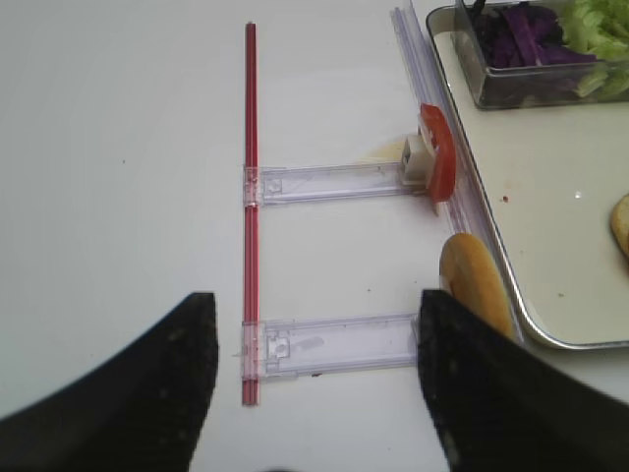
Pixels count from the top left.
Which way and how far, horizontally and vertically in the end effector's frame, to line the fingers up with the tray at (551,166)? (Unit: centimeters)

20.4 cm right, 4.5 cm down

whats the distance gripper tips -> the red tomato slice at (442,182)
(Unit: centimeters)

26.0 cm

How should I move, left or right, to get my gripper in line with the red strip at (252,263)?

left

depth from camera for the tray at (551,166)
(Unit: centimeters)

41.5 cm

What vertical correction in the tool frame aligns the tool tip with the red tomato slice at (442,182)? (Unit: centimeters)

4.0 cm down

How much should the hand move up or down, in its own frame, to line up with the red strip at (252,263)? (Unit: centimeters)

10.1 cm down

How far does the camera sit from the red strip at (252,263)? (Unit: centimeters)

37.0 cm

